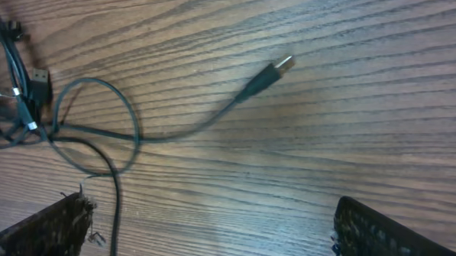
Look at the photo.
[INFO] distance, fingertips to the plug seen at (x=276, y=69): 5 inches
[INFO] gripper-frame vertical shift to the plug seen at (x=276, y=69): up: 1 inch
